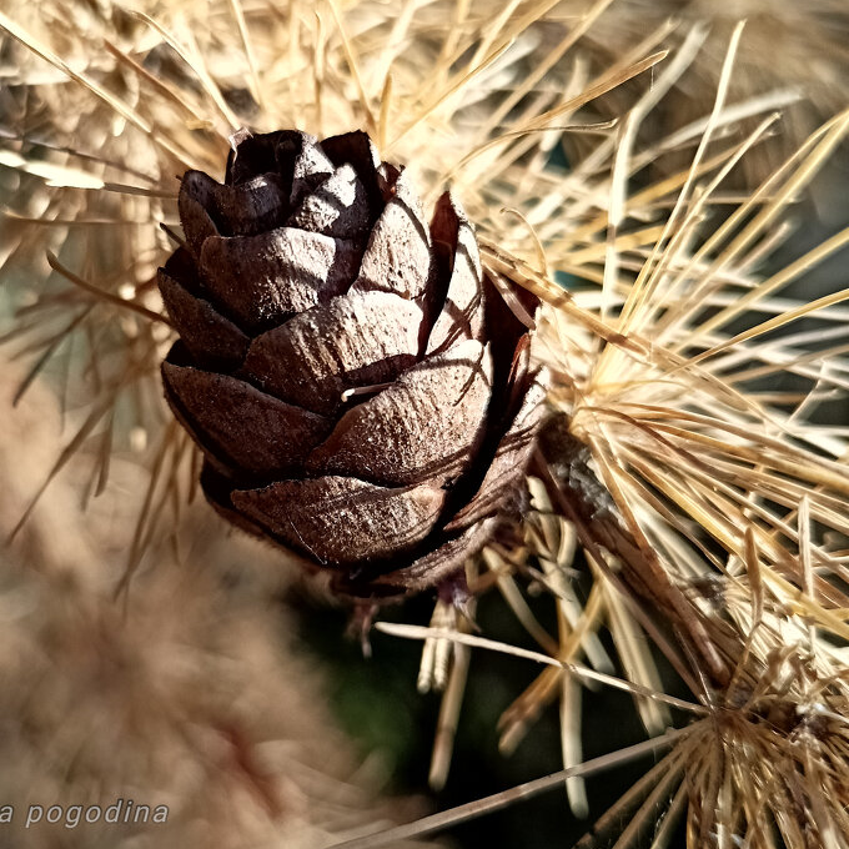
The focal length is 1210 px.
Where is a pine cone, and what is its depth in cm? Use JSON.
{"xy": [346, 362], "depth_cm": 6.8}
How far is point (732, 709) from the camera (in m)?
0.07
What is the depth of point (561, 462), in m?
0.08
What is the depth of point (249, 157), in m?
0.07
